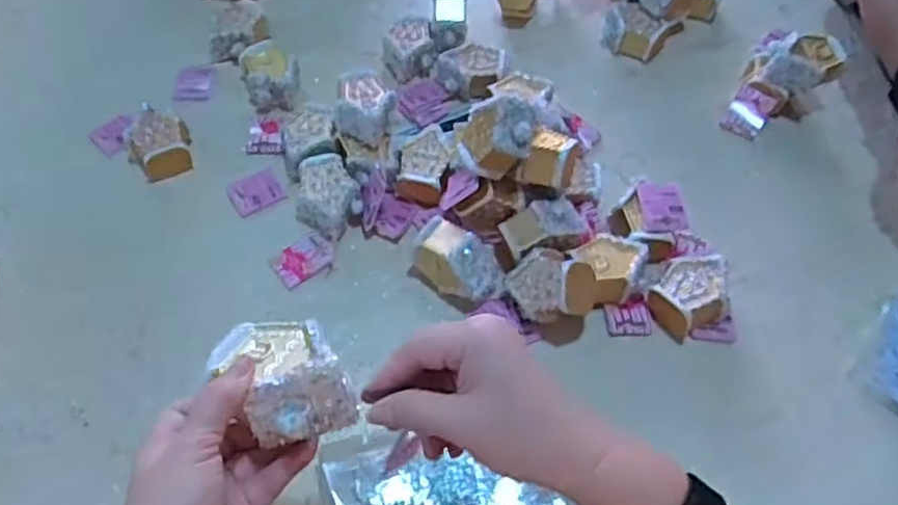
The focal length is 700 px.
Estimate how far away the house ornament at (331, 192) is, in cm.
77.7
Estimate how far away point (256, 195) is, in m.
0.805
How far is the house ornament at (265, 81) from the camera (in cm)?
88.5
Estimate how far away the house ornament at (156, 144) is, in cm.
81.4
